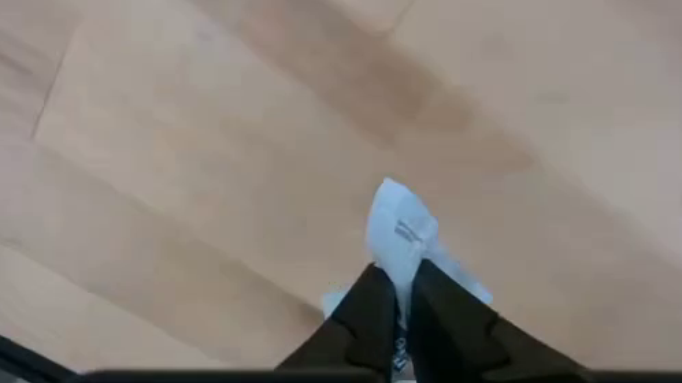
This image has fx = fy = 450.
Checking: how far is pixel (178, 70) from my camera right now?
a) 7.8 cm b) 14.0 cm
b

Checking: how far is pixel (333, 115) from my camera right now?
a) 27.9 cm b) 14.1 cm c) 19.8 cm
b

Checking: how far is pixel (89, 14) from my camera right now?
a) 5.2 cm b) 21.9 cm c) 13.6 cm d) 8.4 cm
c

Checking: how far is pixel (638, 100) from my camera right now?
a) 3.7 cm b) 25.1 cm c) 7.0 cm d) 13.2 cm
d

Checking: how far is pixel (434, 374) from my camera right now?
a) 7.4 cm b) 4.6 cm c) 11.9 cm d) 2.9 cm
a

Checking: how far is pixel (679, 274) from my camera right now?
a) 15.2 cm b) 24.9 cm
a

